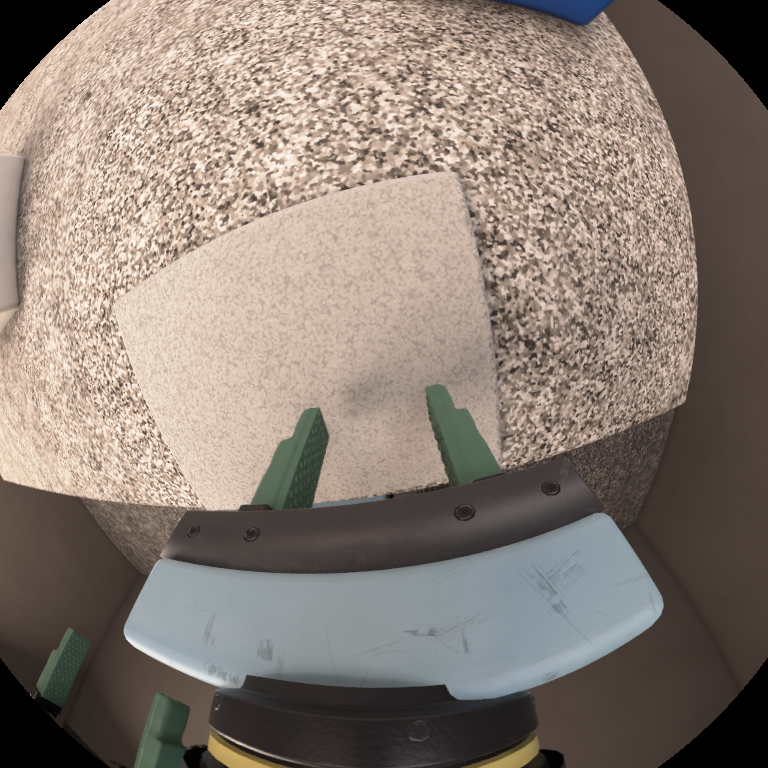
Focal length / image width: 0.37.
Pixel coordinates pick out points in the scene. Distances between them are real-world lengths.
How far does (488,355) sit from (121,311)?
10.29 inches

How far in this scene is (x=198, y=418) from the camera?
0.569ft

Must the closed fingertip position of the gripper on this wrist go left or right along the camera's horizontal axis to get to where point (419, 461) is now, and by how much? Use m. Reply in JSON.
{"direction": "right", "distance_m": 0.029}

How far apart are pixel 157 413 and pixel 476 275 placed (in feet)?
0.803

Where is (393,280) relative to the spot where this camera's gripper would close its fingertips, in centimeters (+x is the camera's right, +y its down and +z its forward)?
(1.0, -7.1, -0.7)

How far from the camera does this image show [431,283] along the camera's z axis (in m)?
0.146

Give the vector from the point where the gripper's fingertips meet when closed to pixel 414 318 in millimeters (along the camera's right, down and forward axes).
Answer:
(22, -51, 1)

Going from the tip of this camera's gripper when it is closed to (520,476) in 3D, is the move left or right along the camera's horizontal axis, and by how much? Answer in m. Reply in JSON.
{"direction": "right", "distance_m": 0.037}

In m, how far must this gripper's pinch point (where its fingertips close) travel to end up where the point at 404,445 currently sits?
0.042

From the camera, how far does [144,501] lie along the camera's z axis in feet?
0.742

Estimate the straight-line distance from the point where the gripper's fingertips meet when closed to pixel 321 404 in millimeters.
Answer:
38

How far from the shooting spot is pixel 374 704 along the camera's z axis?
0.064 feet

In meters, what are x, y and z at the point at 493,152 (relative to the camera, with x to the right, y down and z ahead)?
(0.068, -0.144, 0.126)

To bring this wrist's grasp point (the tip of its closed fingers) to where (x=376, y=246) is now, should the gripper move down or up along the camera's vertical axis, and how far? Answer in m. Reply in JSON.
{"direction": "up", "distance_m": 0.088}

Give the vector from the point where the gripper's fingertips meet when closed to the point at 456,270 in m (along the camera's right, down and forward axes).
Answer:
(0.044, -0.077, -0.009)

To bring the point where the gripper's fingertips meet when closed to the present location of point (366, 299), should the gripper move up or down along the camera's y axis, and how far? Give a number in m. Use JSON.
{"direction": "up", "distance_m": 0.061}

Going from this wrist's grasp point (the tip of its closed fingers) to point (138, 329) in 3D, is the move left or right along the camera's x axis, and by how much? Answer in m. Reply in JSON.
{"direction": "left", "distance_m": 0.173}

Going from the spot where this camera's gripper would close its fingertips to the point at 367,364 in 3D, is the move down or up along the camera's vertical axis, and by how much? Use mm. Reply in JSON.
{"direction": "up", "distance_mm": 27}

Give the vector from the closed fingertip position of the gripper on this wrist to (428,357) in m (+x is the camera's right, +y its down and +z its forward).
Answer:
(0.030, -0.031, 0.009)

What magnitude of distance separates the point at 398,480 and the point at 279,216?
184mm
